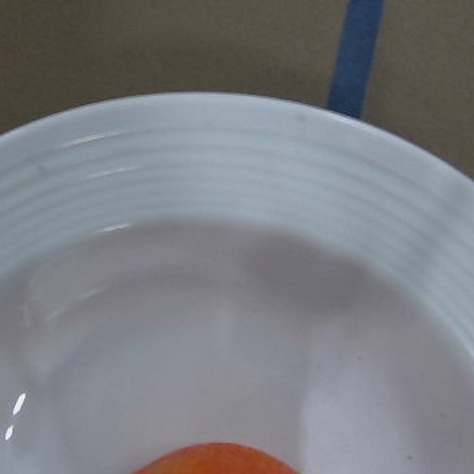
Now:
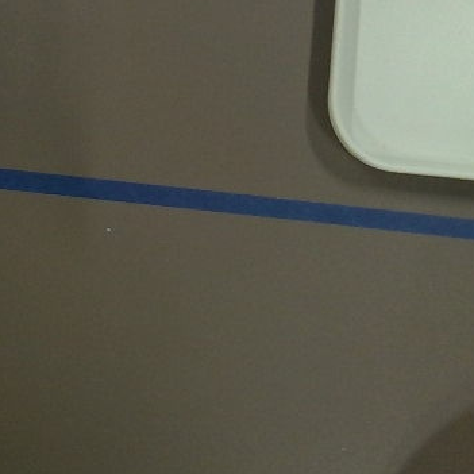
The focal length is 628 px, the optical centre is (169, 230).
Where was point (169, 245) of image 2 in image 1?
out of view
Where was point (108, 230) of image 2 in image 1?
out of view
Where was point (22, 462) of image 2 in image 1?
out of view
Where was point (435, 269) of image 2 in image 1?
out of view
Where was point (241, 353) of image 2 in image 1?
out of view
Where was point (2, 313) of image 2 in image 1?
out of view
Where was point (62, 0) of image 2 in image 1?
out of view
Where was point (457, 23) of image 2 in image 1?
out of view
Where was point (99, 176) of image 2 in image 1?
out of view
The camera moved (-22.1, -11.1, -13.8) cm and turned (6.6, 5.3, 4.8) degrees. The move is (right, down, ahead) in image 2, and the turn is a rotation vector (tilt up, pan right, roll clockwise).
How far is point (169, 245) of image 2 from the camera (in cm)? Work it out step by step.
In image 1: out of view, so can't triangulate
Estimated depth ≈ 31.0 cm
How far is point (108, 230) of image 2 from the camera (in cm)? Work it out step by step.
In image 1: out of view, so can't triangulate
Estimated depth ≈ 30.8 cm
